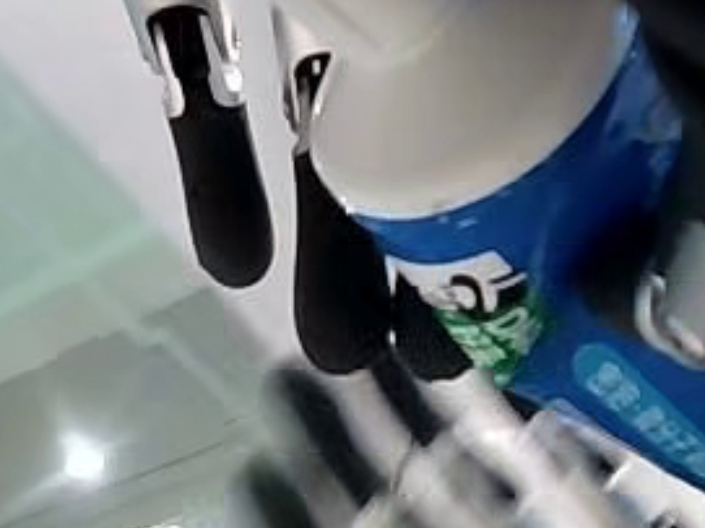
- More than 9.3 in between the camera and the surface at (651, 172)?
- no
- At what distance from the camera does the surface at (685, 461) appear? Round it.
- It's about 6 in away.
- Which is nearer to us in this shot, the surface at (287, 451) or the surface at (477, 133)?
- The surface at (477, 133) is in front.
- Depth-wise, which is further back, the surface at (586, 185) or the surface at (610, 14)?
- The surface at (586, 185), I'd say.
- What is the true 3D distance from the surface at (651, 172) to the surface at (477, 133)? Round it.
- Roughly 1 in in a straight line.
